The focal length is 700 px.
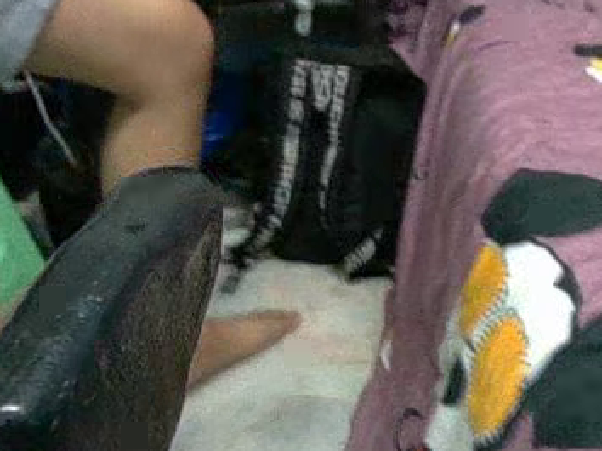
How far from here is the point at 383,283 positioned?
1098mm

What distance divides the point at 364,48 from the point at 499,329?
2.395ft

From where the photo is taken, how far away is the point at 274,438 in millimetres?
895

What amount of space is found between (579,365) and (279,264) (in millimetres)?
831

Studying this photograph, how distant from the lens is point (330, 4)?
1.09 meters

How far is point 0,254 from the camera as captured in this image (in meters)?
0.80

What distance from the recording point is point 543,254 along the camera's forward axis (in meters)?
0.45

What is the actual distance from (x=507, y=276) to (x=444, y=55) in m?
0.52

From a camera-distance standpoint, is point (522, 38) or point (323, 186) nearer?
point (522, 38)

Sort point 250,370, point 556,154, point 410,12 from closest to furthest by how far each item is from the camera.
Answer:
point 556,154, point 250,370, point 410,12

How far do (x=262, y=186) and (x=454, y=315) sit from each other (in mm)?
660

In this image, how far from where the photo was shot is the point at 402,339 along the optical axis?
0.77 m

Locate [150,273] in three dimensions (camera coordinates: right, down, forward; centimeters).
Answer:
(-1.5, 0.5, 7.5)

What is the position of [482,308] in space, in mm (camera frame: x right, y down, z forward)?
(126, 58, 475)

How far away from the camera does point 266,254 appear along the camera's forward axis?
117.5 cm

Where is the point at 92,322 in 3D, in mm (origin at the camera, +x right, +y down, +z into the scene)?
(-18, 9, 66)

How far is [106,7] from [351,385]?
21.71 inches

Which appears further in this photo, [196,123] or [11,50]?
[196,123]

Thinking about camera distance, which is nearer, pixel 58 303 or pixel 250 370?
pixel 58 303

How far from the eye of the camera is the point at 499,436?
1.293 ft

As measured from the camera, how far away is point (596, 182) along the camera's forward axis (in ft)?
1.65

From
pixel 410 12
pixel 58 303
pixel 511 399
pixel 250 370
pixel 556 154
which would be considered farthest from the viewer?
pixel 410 12

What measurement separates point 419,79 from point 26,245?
1.977 ft
